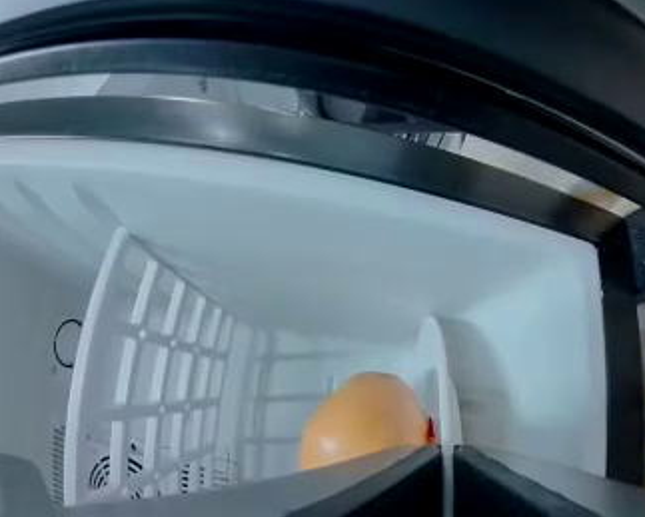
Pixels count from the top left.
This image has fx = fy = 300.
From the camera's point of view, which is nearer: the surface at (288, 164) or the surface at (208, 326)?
The surface at (288, 164)
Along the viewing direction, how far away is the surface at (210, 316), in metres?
About 0.220 meters
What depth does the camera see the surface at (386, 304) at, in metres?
About 0.156 meters
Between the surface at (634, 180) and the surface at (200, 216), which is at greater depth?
The surface at (200, 216)
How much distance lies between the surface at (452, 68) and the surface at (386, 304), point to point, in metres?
About 0.124 meters
